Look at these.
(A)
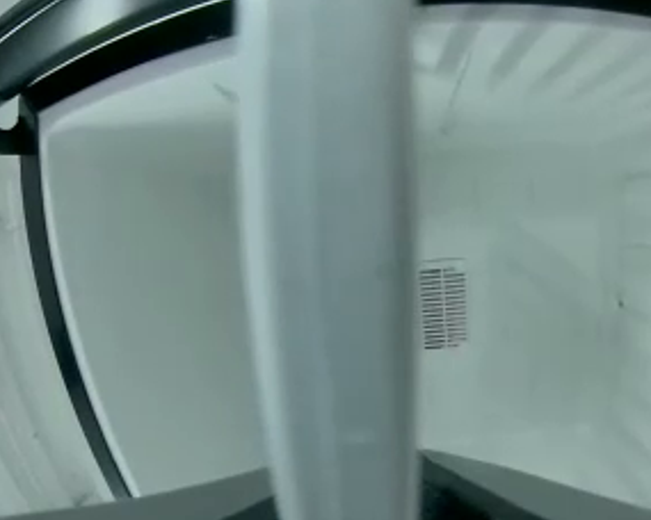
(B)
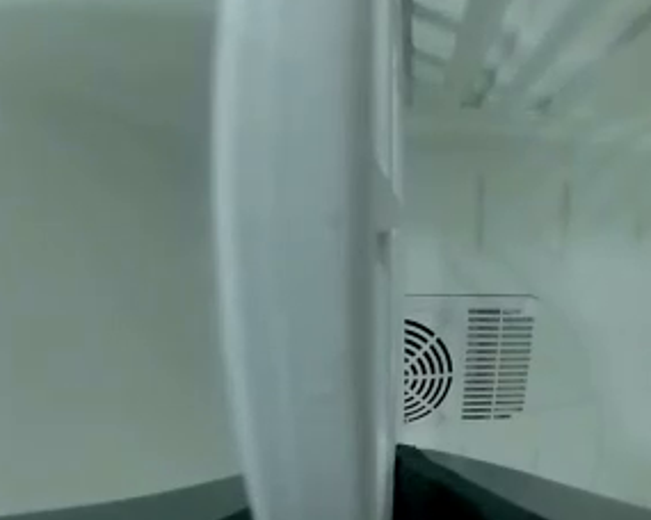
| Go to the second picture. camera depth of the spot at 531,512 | 0.06 m |
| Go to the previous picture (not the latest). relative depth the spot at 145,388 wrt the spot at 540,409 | -0.09 m |
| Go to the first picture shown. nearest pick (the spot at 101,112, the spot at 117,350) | the spot at 101,112 |
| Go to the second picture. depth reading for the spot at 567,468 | 0.20 m |
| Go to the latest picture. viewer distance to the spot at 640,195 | 0.17 m |
